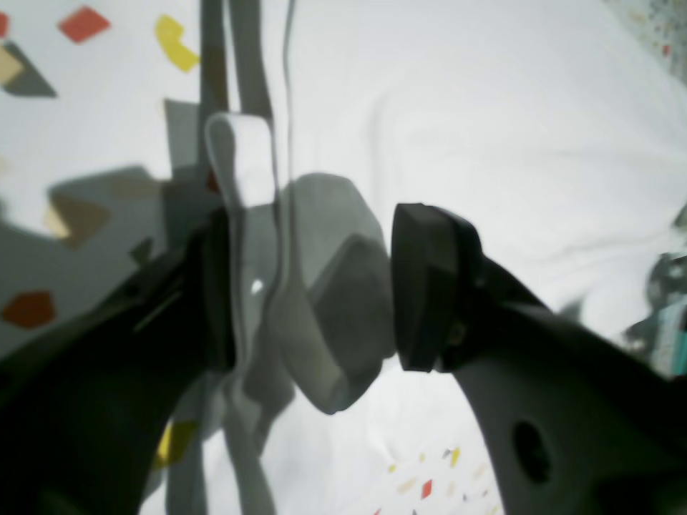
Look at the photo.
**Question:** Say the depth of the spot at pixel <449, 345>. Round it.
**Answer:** 0.09 m

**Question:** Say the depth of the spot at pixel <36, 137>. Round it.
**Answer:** 0.08 m

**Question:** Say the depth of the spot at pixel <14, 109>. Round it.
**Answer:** 0.08 m

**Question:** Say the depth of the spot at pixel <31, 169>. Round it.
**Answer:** 0.08 m

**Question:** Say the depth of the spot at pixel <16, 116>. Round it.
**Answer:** 0.08 m

